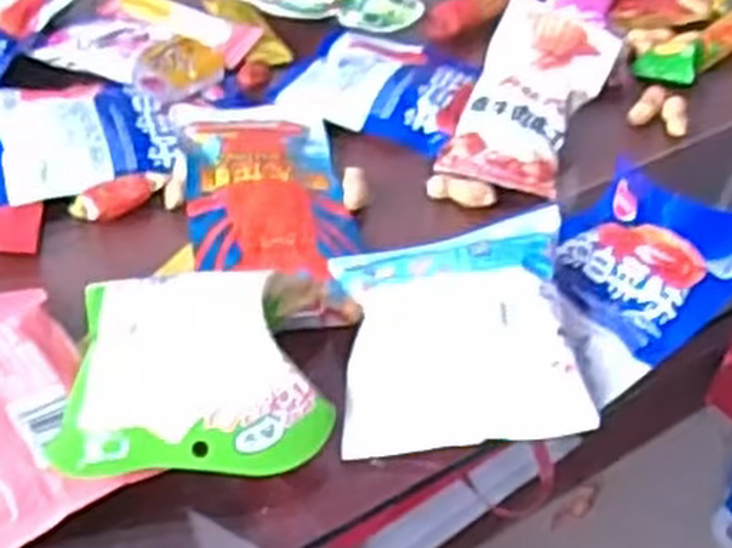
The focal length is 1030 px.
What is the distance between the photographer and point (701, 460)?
3.528 ft

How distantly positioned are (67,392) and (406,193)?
0.863 feet

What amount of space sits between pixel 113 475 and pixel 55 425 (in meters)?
0.04

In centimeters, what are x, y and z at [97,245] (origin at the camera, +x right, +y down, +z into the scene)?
(-15.6, -1.7, 60.1)

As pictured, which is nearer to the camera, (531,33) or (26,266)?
(26,266)

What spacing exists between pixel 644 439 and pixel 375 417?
0.66 metres

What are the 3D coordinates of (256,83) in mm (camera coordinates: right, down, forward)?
(-75, -130, 711)

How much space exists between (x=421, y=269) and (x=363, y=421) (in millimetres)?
81

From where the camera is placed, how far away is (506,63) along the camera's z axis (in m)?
0.69

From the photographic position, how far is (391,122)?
0.69 metres

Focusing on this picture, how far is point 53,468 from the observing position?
0.46m

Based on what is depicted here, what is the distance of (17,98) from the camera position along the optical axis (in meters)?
0.66

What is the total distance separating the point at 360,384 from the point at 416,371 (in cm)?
2.8

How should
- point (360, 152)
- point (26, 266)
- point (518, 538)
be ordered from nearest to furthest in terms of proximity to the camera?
point (26, 266) < point (360, 152) < point (518, 538)

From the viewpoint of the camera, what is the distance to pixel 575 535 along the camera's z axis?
1.04 m

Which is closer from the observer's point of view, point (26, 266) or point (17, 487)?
point (17, 487)

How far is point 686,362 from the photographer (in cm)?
109.5

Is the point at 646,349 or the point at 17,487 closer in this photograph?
the point at 17,487

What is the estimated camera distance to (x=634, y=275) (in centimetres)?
54.9

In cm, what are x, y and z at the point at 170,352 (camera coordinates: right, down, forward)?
(-9.1, 3.7, 48.0)

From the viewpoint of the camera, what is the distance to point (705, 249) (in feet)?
1.79

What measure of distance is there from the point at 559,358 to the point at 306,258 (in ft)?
0.53

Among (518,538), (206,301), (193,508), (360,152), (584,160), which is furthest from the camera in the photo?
(518,538)
